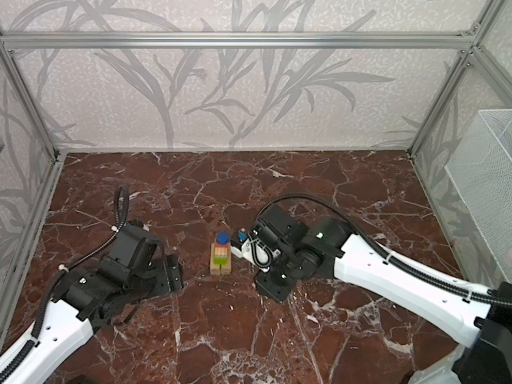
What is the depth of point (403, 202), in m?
1.115
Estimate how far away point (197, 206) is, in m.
1.101
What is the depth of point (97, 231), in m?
1.057
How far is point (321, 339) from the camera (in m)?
0.863
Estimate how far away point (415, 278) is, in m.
0.479
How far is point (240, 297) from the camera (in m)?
0.927
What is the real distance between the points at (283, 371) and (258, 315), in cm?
13.0
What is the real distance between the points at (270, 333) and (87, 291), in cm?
49.8
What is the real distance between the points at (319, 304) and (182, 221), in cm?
42.1
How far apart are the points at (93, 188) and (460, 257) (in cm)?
106.5
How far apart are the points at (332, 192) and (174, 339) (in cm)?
62.0
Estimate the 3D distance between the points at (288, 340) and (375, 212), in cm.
46.3
